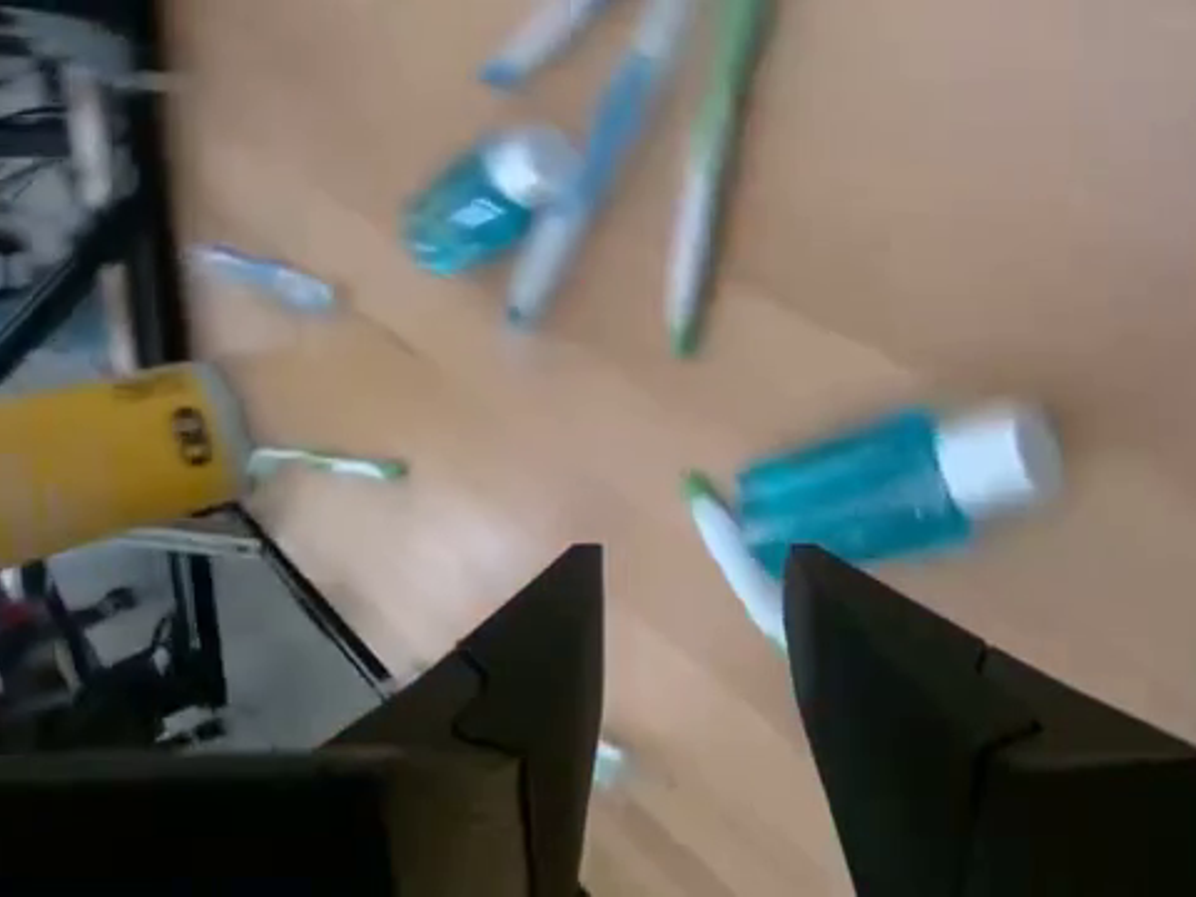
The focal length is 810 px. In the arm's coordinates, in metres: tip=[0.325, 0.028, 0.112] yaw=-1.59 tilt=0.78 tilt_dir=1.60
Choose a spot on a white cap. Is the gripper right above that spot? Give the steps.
White cap: at (997, 452)
Spot straight below the gripper: (1043, 378)
Offset right in the image: about -0.002 m
Offset up in the image: about -0.014 m
Image right, in the arm's axes = (cos(yaw), sin(yaw)) = (cos(-1.59), sin(-1.59)) = (-0.019, -1.000)
Image up, in the arm's axes = (-sin(yaw), cos(yaw)) = (1.000, -0.019)
Move = offset right * image right + offset up * image up = -0.002 * (-0.019, -1.000) + (-0.014) * (1.000, -0.019) = (-0.014, 0.002) m
Target = tip + move = (0.325, 0.028) + (-0.014, 0.002) = (0.311, 0.030) m
Distance to move = sqrt((-0.014)^2 + 0.002^2) = 0.014 m
Lined up (within 0.02 m)? 0.014 < 0.02, so yes
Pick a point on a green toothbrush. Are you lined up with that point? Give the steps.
Green toothbrush: at (711, 173)
Spot straight below the gripper: (1043, 378)
Offset right in the image: about -0.101 m
Offset up in the image: about 0.041 m
Image right, in the arm's axes = (cos(yaw), sin(yaw)) = (cos(-1.59), sin(-1.59)) = (-0.019, -1.000)
Image up, in the arm's axes = (-sin(yaw), cos(yaw)) = (1.000, -0.019)
Move = offset right * image right + offset up * image up = -0.101 * (-0.019, -1.000) + 0.041 * (1.000, -0.019) = (0.043, 0.100) m
Target = tip + move = (0.325, 0.028) + (0.043, 0.100) = (0.368, 0.128) m
Distance to move = sqrt(0.043^2 + 0.100^2) = 0.109 m
Lined up (within 0.02 m)? 0.109 >= 0.02, so no
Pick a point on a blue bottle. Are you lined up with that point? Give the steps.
Blue bottle: at (472, 213)
Spot straight below the gripper: (1043, 378)
Offset right in the image: about -0.198 m
Offset up in the image: about 0.023 m
Image right, in the arm's axes = (cos(yaw), sin(yaw)) = (cos(-1.59), sin(-1.59)) = (-0.019, -1.000)
Image up, in the arm's axes = (-sin(yaw), cos(yaw)) = (1.000, -0.019)
Move = offset right * image right + offset up * image up = -0.198 * (-0.019, -1.000) + 0.023 * (1.000, -0.019) = (0.027, 0.198) m
Target = tip + move = (0.325, 0.028) + (0.027, 0.198) = (0.352, 0.226) m
Distance to move = sqrt(0.027^2 + 0.198^2) = 0.200 m
Lined up (within 0.02 m)? 0.200 >= 0.02, so no
